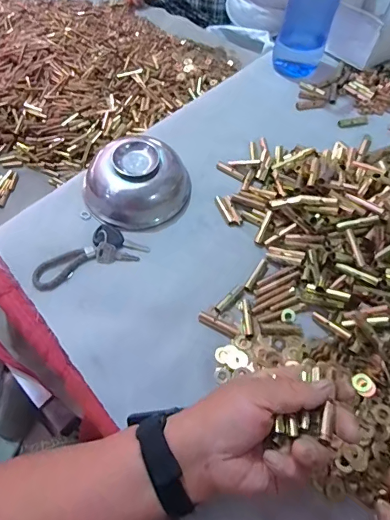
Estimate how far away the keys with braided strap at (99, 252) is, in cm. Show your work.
Opposite edges: (33, 287), (149, 248)
Real span ~ 14.7 cm
Span in pixels = sqrt((149 - 33)**2 + (287 - 248)**2) = 122 px
Focal length ~ 420 px
Depth = focal length * real span / span in pixels = 420 * 14.7 / 122 = 50.6 cm
